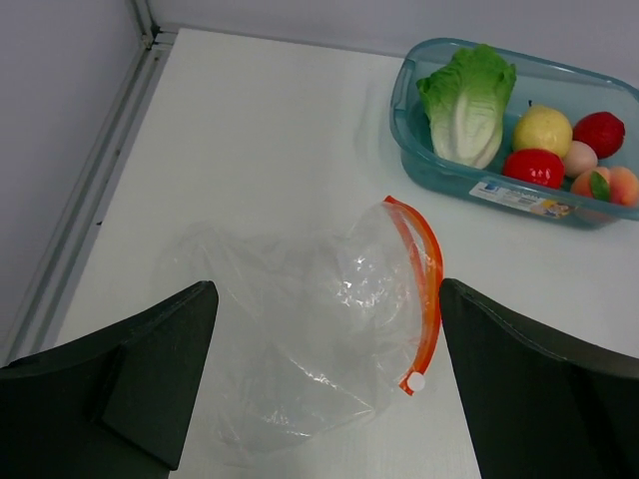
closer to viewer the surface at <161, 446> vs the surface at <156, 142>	the surface at <161, 446>
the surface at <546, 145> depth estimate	518 millimetres
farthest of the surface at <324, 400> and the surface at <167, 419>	the surface at <324, 400>
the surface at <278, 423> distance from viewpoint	380 millimetres
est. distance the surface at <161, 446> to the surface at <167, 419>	7 millimetres
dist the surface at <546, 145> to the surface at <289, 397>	457 millimetres
